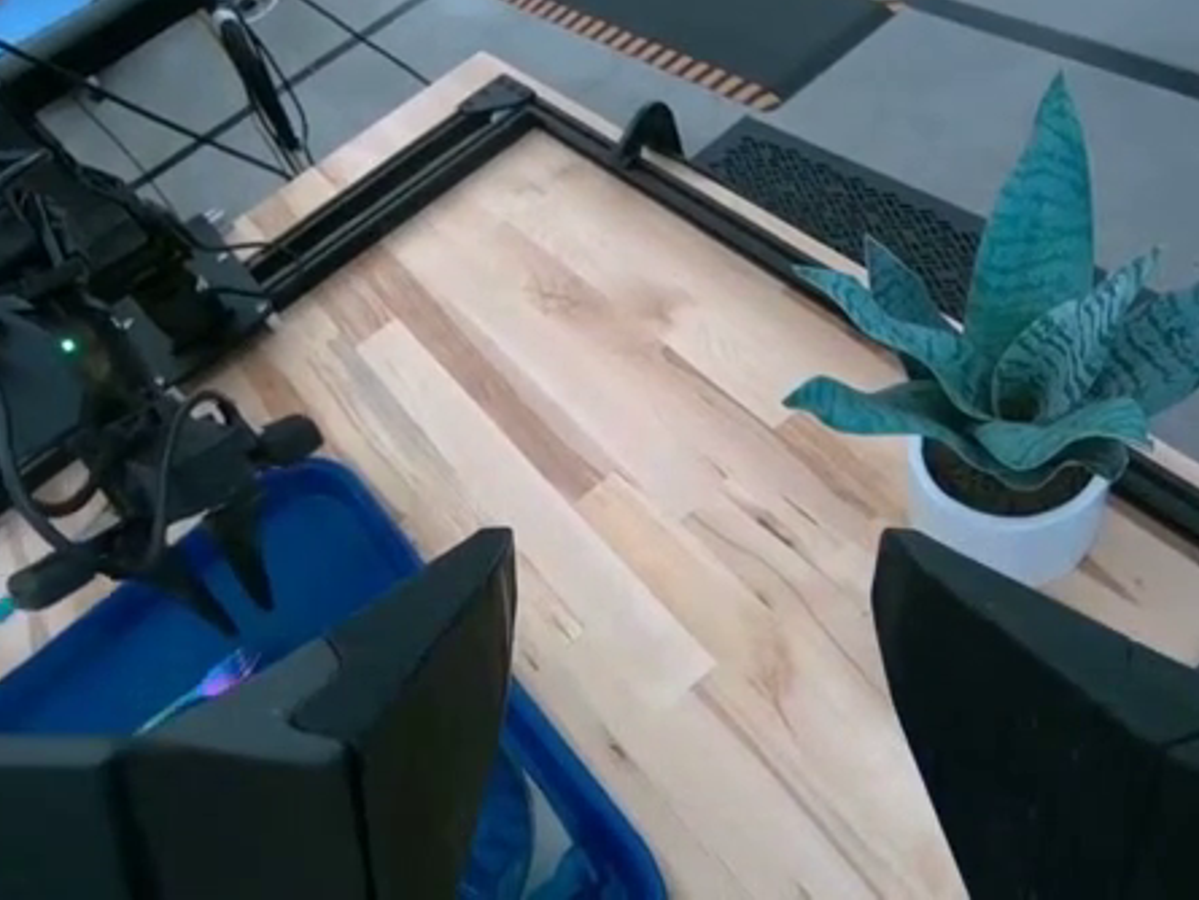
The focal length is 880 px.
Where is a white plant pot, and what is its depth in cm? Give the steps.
Pixel: (1033, 548)
Endpoints: (908, 498), (1096, 537)
Apparent span = sqrt((1096 - 908)^2 + (537 - 498)^2) = 192 px
Actual span: about 9.8 cm
Depth = focal length * actual span / apparent span = 880 * 9.8 / 192 = 44.9 cm
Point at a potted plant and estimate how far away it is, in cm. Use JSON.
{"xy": [1076, 357], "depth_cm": 36.6}
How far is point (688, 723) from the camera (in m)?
0.487
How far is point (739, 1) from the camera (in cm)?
267.9
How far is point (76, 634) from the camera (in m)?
0.621
